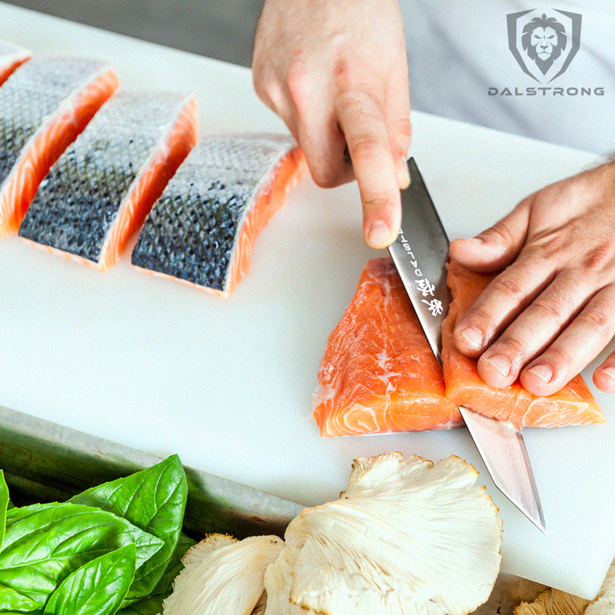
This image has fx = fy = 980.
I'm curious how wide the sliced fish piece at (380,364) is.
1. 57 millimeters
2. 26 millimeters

1

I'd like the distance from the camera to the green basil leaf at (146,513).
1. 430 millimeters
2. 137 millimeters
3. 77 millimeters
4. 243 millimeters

1

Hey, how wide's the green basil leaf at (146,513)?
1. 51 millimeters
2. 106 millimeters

1

